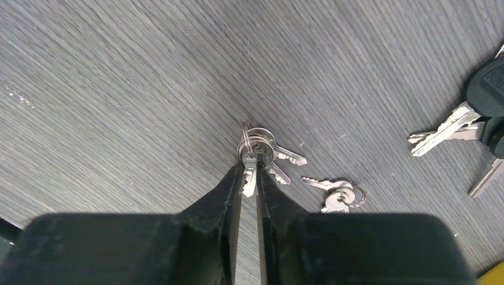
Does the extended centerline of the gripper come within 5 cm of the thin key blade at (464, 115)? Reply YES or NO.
NO

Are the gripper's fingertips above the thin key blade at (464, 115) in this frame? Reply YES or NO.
NO

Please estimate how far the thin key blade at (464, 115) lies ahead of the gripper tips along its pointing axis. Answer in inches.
0.5 in

